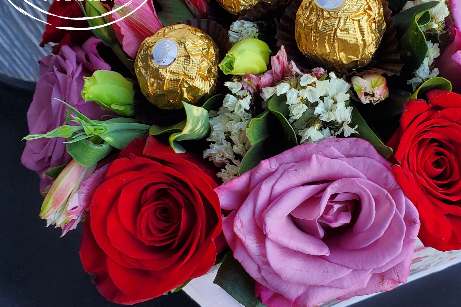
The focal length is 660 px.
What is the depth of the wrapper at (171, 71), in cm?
24.9
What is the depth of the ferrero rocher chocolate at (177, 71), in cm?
24.9
